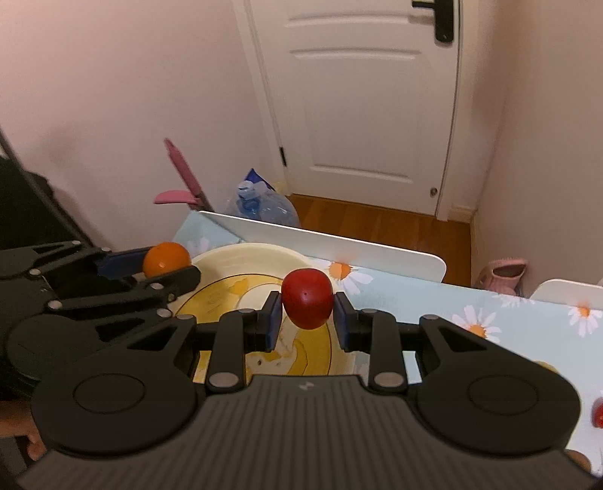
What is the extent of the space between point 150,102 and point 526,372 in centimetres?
88.6

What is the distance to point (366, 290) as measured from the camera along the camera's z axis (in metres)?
0.259

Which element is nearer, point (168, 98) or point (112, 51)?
point (112, 51)

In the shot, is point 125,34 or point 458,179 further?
point 458,179

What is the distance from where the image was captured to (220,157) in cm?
101.8

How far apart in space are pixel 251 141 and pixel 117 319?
3.848 ft

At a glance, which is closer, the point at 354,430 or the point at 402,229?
the point at 354,430

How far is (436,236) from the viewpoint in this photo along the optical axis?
1202mm

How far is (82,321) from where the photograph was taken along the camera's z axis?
3.71 inches

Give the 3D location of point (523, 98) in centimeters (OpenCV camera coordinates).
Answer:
(63.7, -38.7, 56.4)

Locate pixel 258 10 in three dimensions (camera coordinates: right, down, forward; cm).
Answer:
(-17.6, -83.9, 81.7)

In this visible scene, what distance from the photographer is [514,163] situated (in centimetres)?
67.9

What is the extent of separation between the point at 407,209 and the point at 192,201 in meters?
1.102

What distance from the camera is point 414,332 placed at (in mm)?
86

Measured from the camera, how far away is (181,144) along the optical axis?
81.8cm

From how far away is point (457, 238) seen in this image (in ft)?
3.857

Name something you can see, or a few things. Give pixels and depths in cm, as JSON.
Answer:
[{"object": "red fruit", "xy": [307, 298], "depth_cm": 13.4}, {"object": "daisy tablecloth", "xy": [509, 320], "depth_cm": 20.5}]

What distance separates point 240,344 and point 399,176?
48.43 inches
